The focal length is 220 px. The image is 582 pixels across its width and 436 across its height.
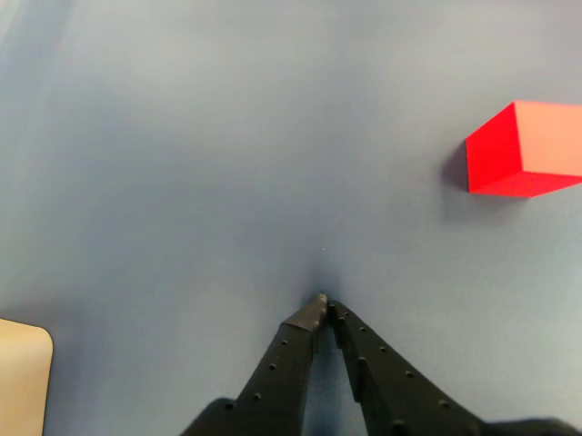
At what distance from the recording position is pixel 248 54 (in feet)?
0.530

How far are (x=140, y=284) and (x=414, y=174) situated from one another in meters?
0.184

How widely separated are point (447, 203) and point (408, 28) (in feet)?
0.410

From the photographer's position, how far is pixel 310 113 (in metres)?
0.150

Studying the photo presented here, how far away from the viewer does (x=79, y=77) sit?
173 millimetres

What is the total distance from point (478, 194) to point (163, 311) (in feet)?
0.664

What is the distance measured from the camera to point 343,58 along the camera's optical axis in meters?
0.154

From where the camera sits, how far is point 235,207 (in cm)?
14.4

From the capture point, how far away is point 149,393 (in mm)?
132

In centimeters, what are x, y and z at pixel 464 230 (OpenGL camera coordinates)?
(10.4, -0.7, -12.9)

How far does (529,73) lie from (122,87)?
0.282 m

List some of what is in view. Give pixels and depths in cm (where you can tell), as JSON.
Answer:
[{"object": "red cube", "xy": [527, 148], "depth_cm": 10.3}, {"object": "box", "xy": [23, 376]}]

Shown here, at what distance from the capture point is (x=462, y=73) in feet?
0.471

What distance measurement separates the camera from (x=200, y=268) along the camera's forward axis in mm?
140

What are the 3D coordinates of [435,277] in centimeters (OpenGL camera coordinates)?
(8.5, -3.4, -12.7)
